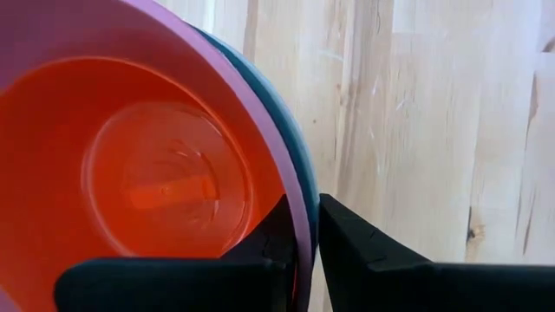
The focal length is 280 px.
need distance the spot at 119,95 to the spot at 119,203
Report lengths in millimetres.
Roughly 58mm.
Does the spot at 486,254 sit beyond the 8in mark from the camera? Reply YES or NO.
YES.
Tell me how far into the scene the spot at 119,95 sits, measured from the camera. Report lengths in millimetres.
Roughly 134mm.
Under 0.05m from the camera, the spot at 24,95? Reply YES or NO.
NO.
